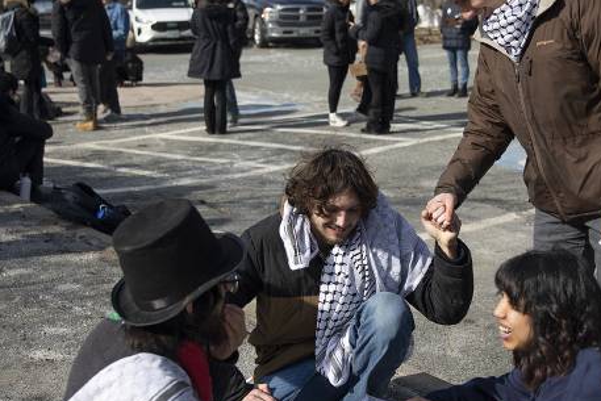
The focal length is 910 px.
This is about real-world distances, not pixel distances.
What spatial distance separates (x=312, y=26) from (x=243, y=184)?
15.0m

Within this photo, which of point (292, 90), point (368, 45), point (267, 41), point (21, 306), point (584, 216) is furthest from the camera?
point (267, 41)

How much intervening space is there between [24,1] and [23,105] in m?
1.29

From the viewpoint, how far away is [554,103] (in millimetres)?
3045

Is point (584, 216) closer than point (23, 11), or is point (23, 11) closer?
point (584, 216)

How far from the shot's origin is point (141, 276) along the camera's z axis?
2131mm

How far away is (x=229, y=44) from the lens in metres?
10.8

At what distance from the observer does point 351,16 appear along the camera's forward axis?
11.9 m

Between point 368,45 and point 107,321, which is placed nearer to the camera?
point 107,321

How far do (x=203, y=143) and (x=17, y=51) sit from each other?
2757 millimetres

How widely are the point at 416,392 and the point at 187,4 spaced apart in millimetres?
19770

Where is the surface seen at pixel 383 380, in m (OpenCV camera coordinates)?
(0.30, 0.66, 3.29)

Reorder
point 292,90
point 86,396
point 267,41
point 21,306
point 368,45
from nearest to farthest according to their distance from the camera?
1. point 86,396
2. point 21,306
3. point 368,45
4. point 292,90
5. point 267,41

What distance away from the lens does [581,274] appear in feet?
7.23

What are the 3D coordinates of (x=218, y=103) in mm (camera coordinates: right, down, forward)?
(-963, -1153, 10997)

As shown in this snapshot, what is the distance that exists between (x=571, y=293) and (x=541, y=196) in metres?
1.17

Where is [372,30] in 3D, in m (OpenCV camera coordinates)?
(0.86, -2.00, 10.83)

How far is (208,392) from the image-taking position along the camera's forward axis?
7.34ft

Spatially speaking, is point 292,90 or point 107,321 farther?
point 292,90

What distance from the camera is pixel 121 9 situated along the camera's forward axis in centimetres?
1437

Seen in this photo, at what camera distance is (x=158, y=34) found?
72.0 feet

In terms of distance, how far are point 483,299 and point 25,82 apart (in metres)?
8.17

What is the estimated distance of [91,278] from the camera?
5553 mm
